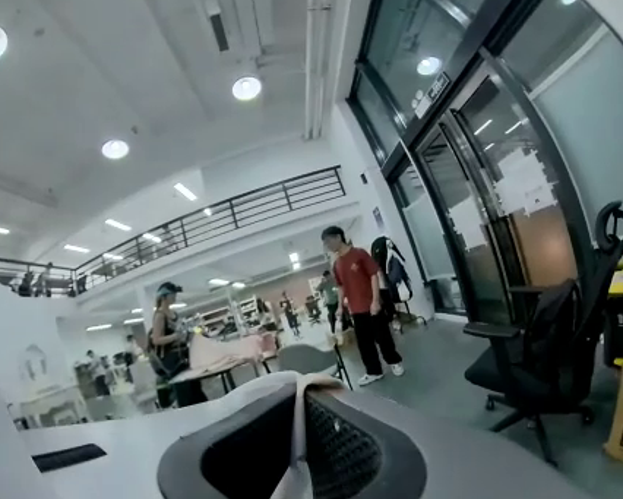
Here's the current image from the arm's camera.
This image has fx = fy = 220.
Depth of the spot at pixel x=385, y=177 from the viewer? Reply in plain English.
The depth is 3.82 meters.
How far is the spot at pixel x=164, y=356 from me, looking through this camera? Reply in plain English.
It's about 1.73 meters away.
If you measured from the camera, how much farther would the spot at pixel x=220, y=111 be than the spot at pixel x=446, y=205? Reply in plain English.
That's about 2.10 meters.
